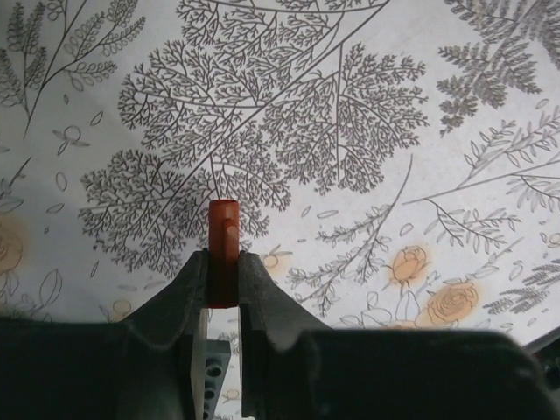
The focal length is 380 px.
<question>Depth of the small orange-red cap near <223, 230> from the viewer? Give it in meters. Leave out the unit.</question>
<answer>0.13</answer>
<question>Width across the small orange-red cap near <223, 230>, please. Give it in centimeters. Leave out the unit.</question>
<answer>1</answer>
